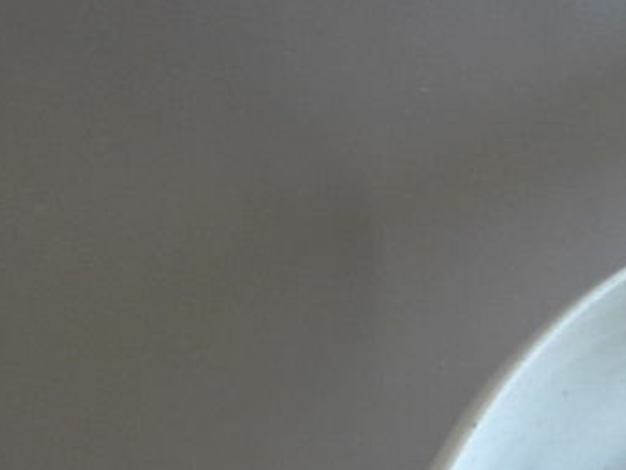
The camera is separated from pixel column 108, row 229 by 0.32 meters.
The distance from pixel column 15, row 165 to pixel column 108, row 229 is 0.04 meters.
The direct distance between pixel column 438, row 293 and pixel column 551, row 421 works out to 0.18 meters.
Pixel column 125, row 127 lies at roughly 0.32 meters from the camera.
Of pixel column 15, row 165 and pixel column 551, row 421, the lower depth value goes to pixel column 551, row 421.
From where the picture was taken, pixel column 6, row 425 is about 0.29 meters away.
